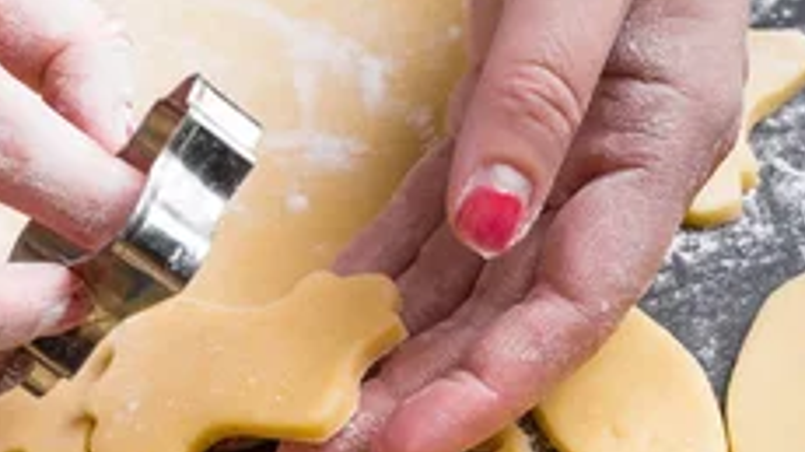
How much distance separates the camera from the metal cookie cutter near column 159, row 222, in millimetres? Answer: 572
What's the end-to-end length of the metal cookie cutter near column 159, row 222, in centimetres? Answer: 6
